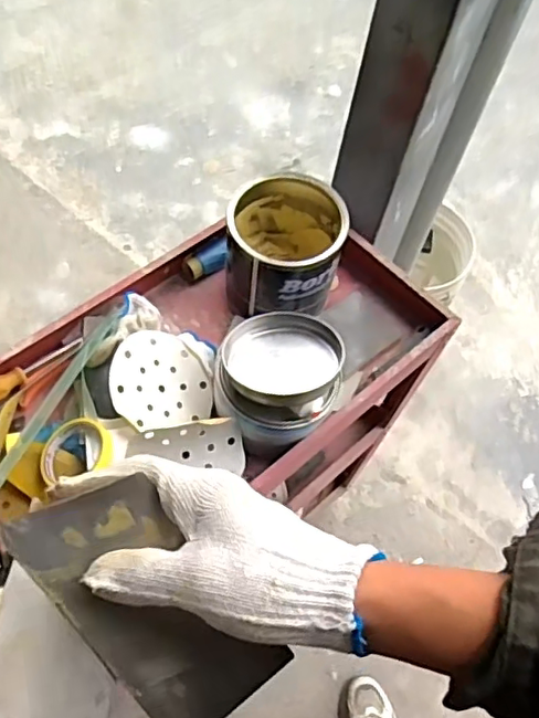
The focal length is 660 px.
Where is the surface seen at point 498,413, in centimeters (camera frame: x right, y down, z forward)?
(57.3, 13.9, 167.4)

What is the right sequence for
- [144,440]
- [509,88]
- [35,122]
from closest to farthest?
[144,440], [35,122], [509,88]

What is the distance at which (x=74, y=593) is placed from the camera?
310 millimetres

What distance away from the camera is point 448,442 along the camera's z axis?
64.33 inches

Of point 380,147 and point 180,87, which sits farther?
point 180,87

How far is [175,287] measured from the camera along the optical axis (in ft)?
3.08

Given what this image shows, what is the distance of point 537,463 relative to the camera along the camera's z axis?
161.7 cm

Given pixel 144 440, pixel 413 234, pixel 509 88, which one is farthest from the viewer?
pixel 509 88

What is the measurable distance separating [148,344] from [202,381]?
0.08 metres

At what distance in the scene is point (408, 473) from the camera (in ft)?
5.18

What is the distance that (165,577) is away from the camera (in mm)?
287

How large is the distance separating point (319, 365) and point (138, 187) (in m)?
1.37

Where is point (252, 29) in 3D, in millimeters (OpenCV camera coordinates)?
(-62, -1125, 2329)

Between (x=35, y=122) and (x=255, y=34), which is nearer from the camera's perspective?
(x=35, y=122)

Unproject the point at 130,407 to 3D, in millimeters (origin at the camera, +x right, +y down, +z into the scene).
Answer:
(-159, 56, 744)

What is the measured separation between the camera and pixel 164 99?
6.908 ft

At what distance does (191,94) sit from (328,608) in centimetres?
207.0

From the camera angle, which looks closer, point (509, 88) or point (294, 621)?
point (294, 621)

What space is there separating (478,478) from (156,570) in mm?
1418

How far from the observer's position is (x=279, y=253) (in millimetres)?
975

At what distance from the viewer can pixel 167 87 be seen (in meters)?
2.13

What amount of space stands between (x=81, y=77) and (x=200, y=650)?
218.9cm

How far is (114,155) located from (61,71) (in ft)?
1.27
